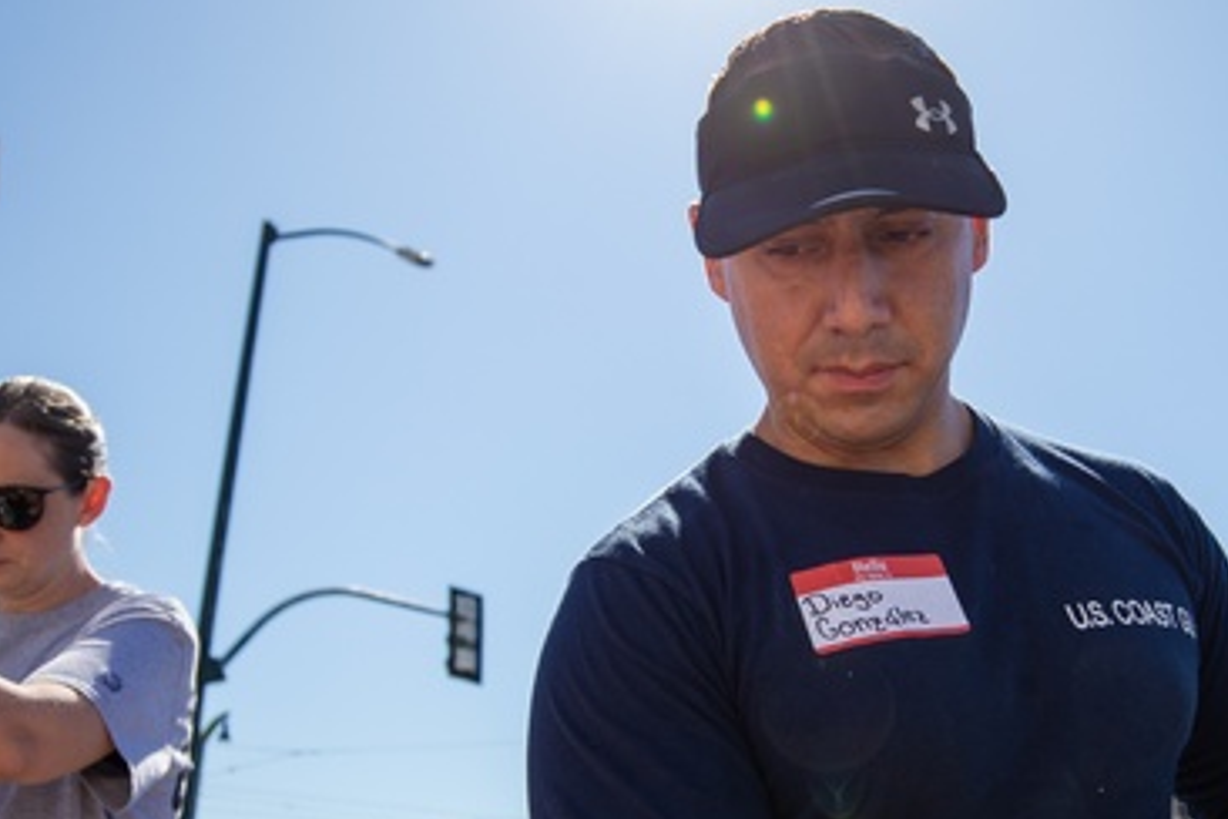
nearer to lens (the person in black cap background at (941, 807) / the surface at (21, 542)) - The person in black cap background at (941, 807)
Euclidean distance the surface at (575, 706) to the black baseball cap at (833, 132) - 0.41 m
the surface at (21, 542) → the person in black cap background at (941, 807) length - 1.09 m
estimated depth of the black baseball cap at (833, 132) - 1.23 m
